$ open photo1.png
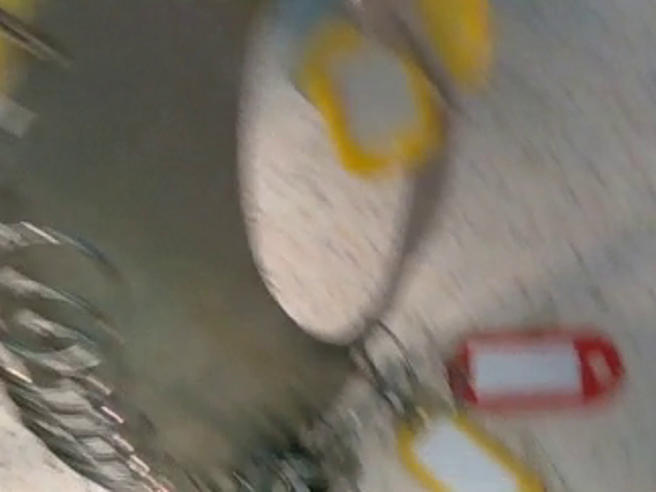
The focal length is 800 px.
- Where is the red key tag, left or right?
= right
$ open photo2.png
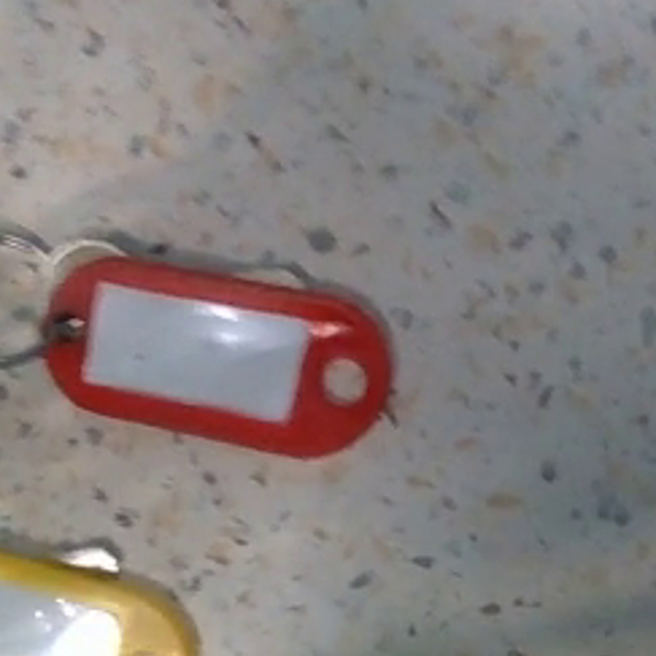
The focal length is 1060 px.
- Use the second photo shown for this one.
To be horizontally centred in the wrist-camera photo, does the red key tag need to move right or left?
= right
